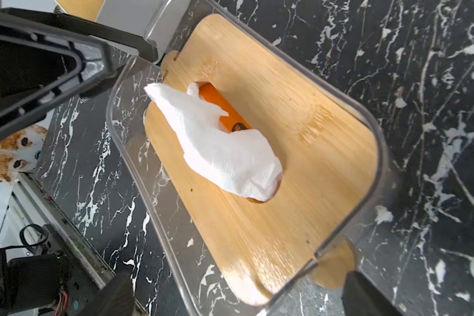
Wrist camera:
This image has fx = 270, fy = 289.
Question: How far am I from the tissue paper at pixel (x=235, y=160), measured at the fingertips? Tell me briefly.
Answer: My estimate: 6.1 cm.

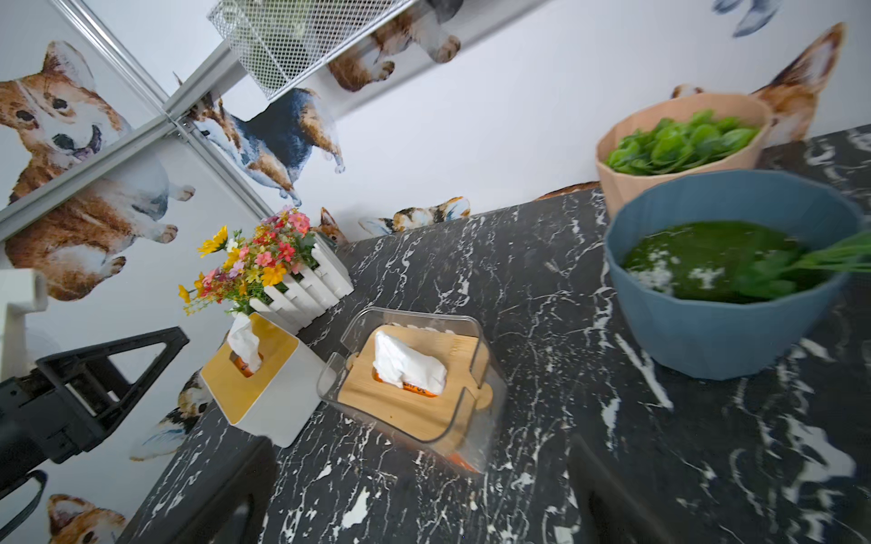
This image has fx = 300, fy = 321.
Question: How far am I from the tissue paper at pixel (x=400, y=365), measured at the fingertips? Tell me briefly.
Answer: My estimate: 21.2 cm.

